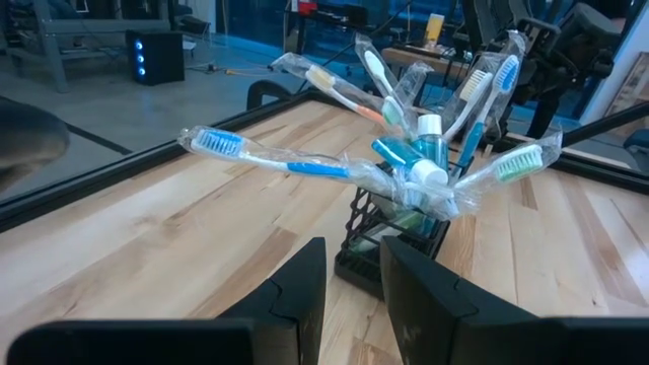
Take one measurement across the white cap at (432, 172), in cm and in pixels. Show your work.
Physical size ≈ 2.3 cm
Opposite edges: (410, 172), (446, 172)
Apparent size = 446 − 410 = 36 px
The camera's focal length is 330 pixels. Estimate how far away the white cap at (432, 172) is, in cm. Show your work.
Depth = focal length × physical size / apparent size = 330 × 2.3 / 36 = 21.1 cm
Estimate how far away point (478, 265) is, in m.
0.357
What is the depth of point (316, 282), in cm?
7.2
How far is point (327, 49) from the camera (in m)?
4.673
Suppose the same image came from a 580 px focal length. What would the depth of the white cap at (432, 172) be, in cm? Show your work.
Depth = focal length × physical size / apparent size = 580 × 2.3 / 36 = 37.1 cm
